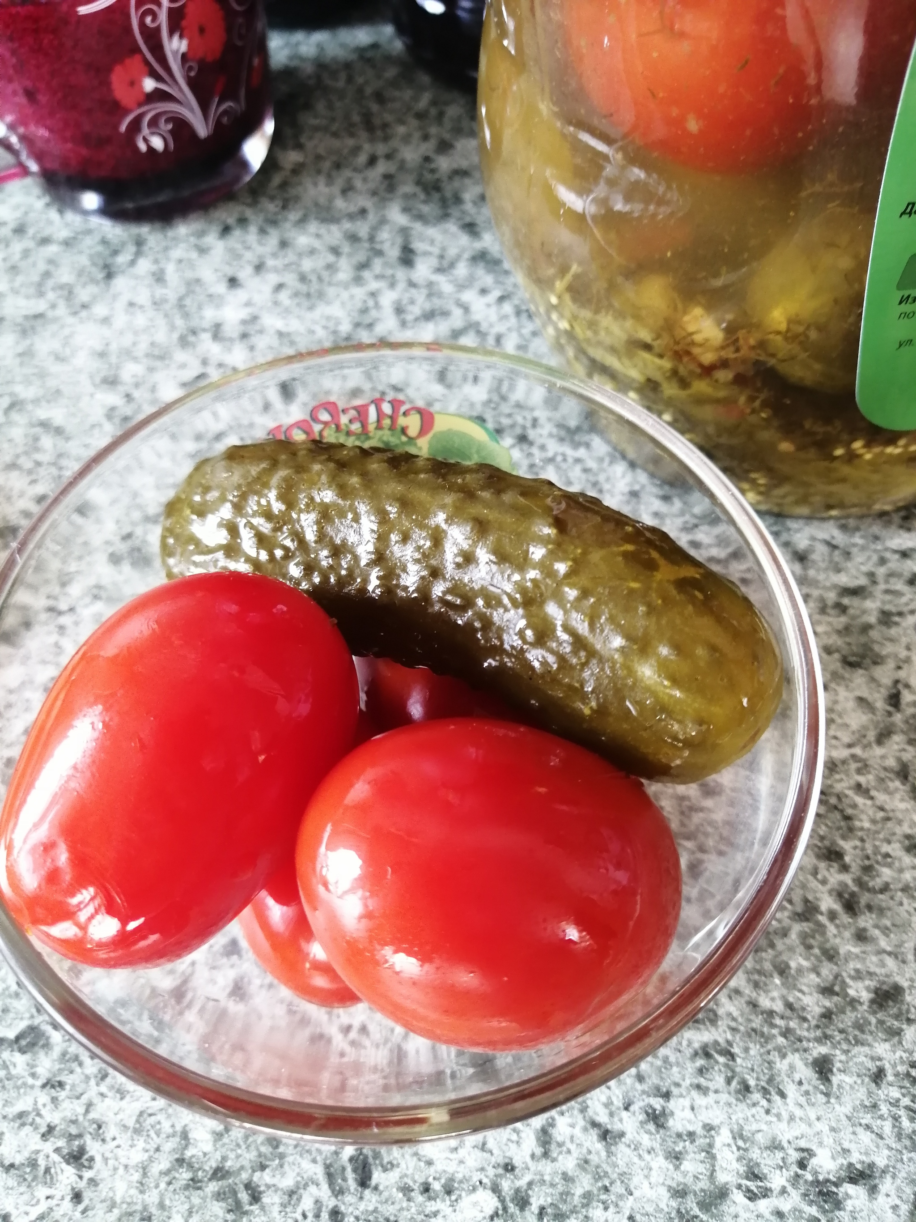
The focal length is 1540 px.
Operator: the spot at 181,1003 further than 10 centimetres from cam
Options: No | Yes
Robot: Yes
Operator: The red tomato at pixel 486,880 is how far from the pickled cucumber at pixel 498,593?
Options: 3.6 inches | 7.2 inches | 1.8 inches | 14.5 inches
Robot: 1.8 inches
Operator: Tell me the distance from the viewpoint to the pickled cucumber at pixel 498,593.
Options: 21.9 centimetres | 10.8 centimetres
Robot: 21.9 centimetres
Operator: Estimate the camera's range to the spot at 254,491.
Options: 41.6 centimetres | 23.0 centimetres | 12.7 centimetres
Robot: 23.0 centimetres
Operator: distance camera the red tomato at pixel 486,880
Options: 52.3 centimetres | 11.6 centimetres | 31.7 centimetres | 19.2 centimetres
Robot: 19.2 centimetres
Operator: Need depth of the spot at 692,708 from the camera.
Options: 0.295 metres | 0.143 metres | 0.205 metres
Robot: 0.205 metres
